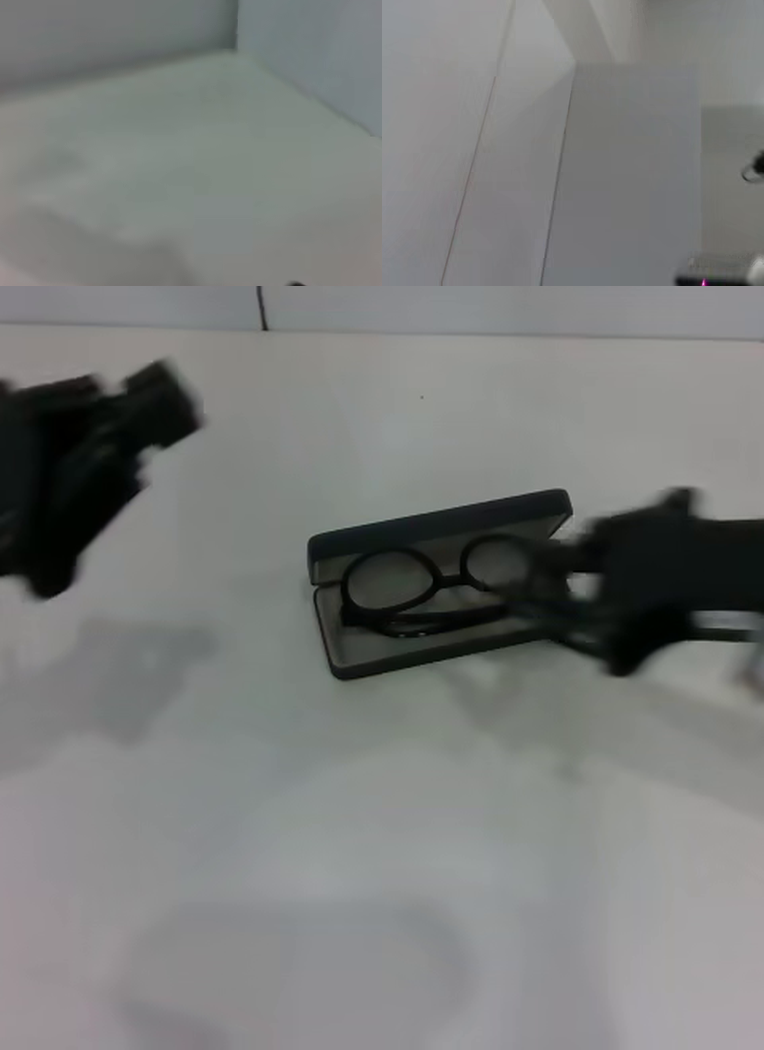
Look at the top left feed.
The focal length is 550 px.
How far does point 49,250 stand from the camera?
0.503m

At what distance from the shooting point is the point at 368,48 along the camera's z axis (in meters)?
0.628

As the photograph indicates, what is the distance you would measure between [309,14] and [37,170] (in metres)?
0.386

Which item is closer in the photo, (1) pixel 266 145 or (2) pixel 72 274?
(2) pixel 72 274

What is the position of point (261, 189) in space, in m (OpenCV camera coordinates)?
(0.073, 0.048, 0.572)

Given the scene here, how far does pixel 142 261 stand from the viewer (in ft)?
1.592

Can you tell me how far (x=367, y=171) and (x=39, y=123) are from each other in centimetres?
37.6

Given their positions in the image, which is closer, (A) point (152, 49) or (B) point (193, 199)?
(B) point (193, 199)

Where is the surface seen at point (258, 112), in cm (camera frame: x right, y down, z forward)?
(8.5, -3.9, 69.4)

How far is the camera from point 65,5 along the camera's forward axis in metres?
0.750

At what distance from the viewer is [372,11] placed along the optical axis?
2.003 ft

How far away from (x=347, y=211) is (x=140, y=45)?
0.427 m

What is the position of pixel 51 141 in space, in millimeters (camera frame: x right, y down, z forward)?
(-157, -2, 628)

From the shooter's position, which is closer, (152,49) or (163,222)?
(163,222)

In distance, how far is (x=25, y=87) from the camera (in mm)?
783

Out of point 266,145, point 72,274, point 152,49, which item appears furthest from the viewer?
point 152,49

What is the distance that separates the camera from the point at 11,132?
25.17 inches

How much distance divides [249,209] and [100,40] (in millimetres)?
385

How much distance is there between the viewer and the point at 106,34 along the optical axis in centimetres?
80.4

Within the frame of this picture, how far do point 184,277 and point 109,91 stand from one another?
1.096ft

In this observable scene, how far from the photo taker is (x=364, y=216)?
1.765 ft

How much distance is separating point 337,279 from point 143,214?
185 millimetres

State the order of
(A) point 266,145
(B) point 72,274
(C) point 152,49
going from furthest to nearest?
1. (C) point 152,49
2. (A) point 266,145
3. (B) point 72,274
